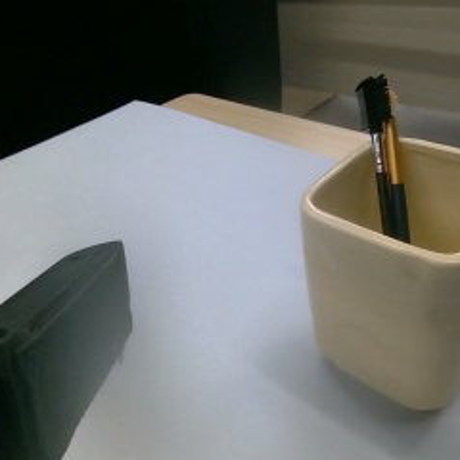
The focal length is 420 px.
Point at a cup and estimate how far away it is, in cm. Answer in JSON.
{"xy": [411, 288], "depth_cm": 15.8}
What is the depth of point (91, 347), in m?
0.075
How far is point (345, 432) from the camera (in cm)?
21.1
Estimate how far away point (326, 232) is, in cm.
17.4
